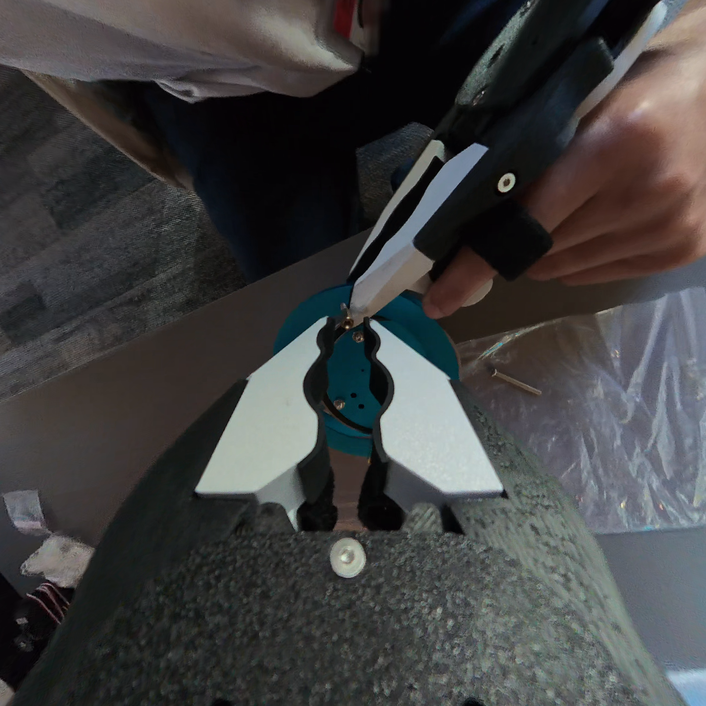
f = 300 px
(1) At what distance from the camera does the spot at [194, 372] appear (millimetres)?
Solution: About 241 mm.
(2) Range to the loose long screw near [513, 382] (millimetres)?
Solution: About 202 mm.
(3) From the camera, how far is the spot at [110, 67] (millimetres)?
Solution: About 197 mm.
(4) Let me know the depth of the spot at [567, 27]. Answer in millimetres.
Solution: About 86 mm.
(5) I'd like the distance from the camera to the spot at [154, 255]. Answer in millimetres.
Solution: About 1034 mm.
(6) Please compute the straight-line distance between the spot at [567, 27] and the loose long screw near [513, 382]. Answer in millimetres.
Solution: About 170 mm.
